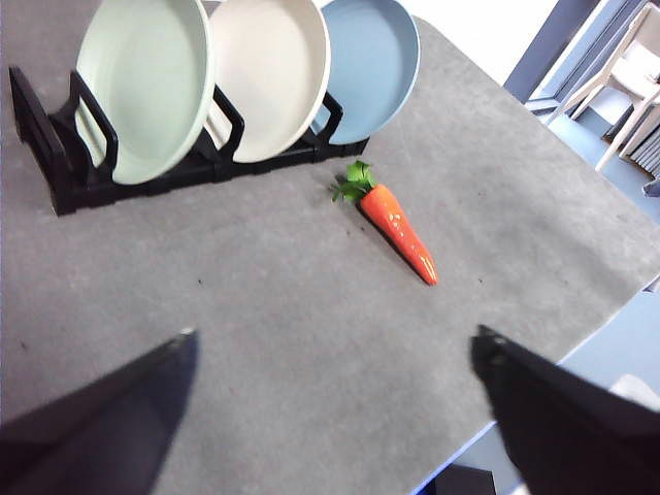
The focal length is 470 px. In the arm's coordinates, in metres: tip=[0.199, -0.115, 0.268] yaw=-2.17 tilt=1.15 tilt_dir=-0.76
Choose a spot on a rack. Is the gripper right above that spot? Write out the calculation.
Rack: pixel (78, 185)
Spot straight below the gripper: below the image
Gap right in the image ≈ -0.181 m
Gap up in the image ≈ 0.295 m
Image right, in the arm's axes = (cos(yaw), sin(yaw)) = (cos(-2.17), sin(-2.17)) = (-0.564, -0.826)
Image up, in the arm's axes = (-sin(yaw), cos(yaw)) = (0.826, -0.564)
Move = gap right × image right + gap up × image up = -0.181 × (-0.564, -0.826) + 0.295 × (0.826, -0.564) = (0.346, -0.017) m
Target = tip + move = (0.199, -0.115) + (0.346, -0.017) = (0.545, -0.132) m
Length of the move = √(0.346² + (-0.017)²) = 0.346 m
Lined up (within 0.02 m)? 0.346 ≥ 0.02, so no
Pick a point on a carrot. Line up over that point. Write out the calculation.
Carrot: pixel (378, 203)
Spot straight below the gripper: below the image
Gap right in the image ≈ 0.134 m
Gap up in the image ≈ 0.358 m
Image right, in the arm's axes = (cos(yaw), sin(yaw)) = (cos(-2.17), sin(-2.17)) = (-0.564, -0.826)
Image up, in the arm's axes = (-sin(yaw), cos(yaw)) = (0.826, -0.564)
Move = gap right × image right + gap up × image up = 0.134 × (-0.564, -0.826) + 0.358 × (0.826, -0.564) = (0.220, -0.313) m
Target = tip + move = (0.199, -0.115) + (0.220, -0.313) = (0.419, -0.428) m
Length of the move = √(0.220² + (-0.313)²) = 0.383 m
Lined up to begin with (within 0.02 m)? 0.383 ≥ 0.02, so no
